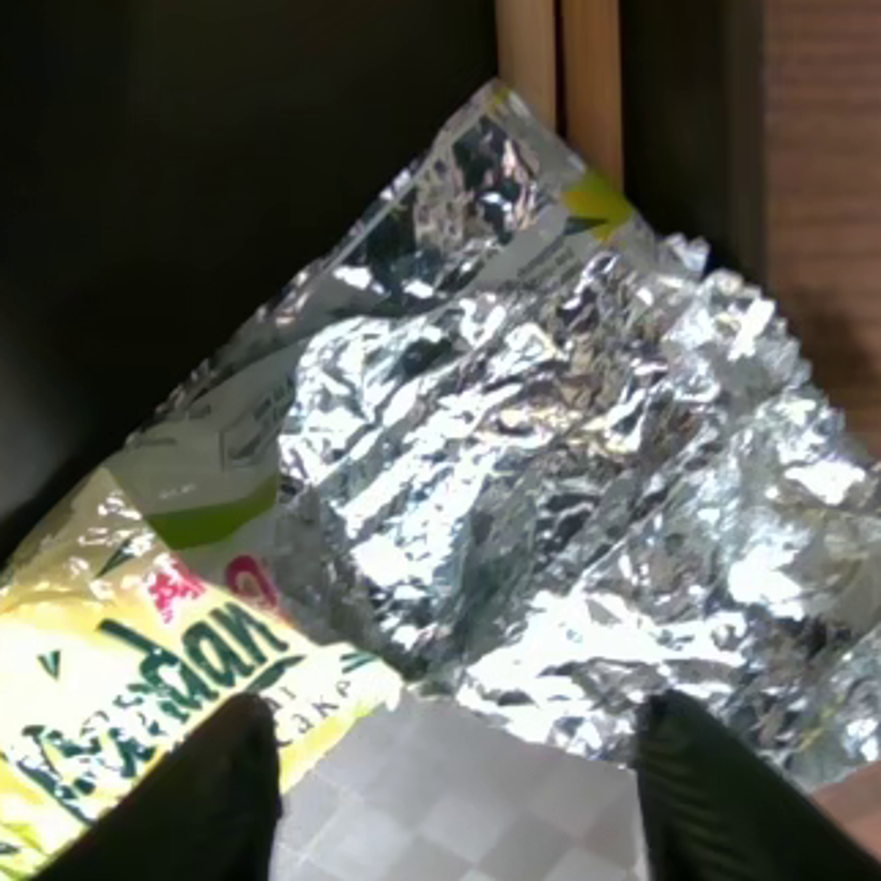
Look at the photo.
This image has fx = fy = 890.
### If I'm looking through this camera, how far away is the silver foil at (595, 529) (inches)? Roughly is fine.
4 inches

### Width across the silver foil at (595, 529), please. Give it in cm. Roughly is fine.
6 centimeters

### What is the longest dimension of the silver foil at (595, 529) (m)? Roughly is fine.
0.09 meters

